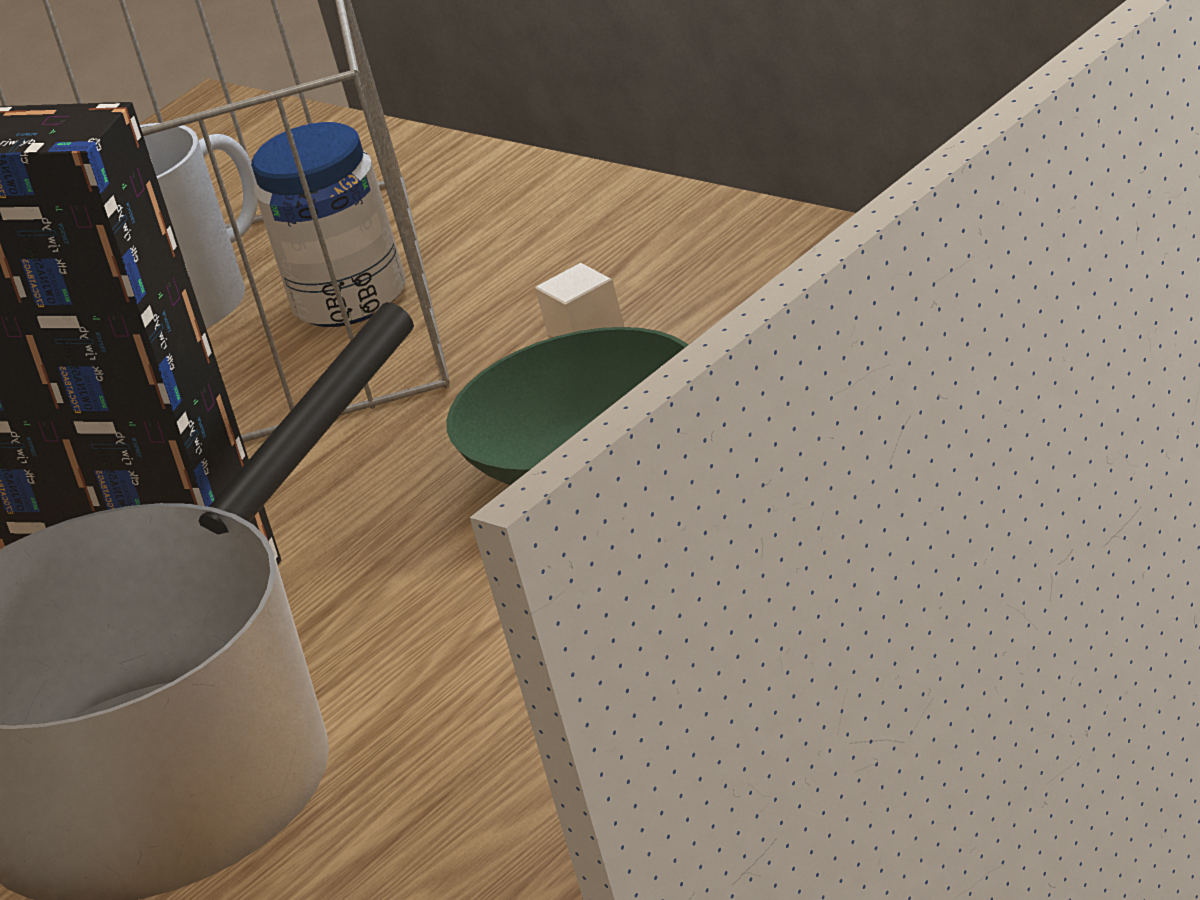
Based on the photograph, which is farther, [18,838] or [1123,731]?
[18,838]

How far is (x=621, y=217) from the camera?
2.614 metres

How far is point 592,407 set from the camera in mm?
2407

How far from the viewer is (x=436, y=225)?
2665 millimetres

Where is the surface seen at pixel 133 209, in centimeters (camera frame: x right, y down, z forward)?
(-24.9, -12.8, 220.5)

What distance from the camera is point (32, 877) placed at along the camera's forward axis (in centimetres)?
211.3

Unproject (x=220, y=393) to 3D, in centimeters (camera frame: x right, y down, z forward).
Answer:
(-21.0, -3.1, 228.9)

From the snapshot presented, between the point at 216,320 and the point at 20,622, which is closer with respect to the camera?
the point at 20,622

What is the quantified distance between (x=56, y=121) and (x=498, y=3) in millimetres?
726

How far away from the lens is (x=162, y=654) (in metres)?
2.255

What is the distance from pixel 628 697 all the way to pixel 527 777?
17.82 inches

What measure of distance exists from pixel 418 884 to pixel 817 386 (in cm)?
45.4

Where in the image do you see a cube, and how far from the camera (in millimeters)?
(578, 301), 2467 millimeters

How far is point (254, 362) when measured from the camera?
8.412 feet

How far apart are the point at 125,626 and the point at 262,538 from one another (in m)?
0.135

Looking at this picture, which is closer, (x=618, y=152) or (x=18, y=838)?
(x=18, y=838)

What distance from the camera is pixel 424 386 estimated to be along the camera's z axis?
2477mm

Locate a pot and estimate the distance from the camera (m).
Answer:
[135,633], 2.248 m

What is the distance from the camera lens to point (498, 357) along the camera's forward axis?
2497 mm
